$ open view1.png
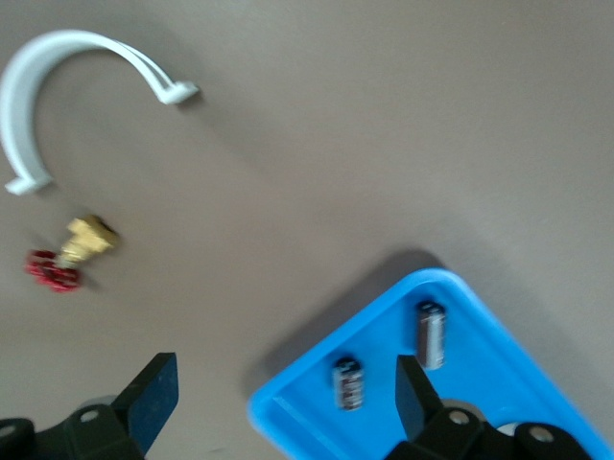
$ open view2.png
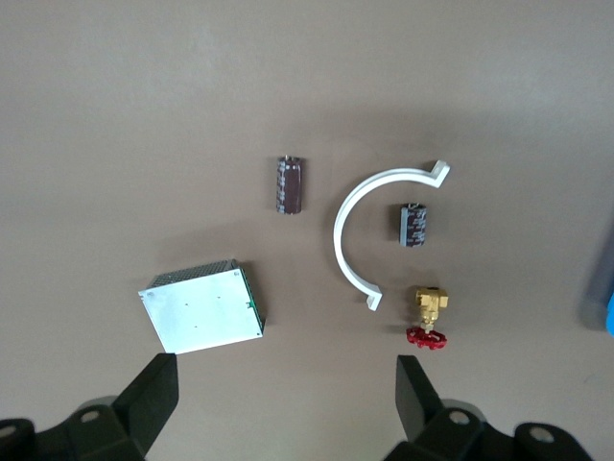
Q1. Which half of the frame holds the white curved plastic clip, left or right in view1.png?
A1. left

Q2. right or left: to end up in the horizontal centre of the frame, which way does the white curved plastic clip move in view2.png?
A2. left

